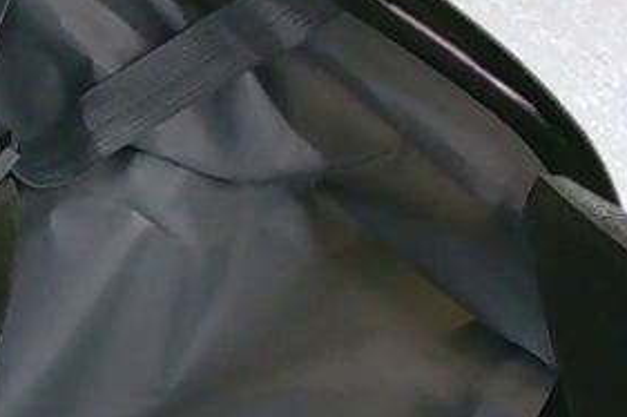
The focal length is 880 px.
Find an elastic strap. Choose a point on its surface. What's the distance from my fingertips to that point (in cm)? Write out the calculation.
Where the fingertips would meet: pixel (268, 191), depth ≈ 14.9 cm
Elastic strap: pixel (208, 65), depth ≈ 28.8 cm
Forward = object depth − fingertip depth = 28.8 − 14.9 = 13.9 cm
Right of the fingertips ≈ -2.2 cm
Down from the fingertips ≈ -2.5 cm
Straight-line distance = √(forward² + right² + down²) = √(13.9² + (-2.2)² + (-2.5)²) = 14.3 cm
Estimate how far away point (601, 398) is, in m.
0.12
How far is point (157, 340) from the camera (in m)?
0.32
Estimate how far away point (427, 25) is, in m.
0.24
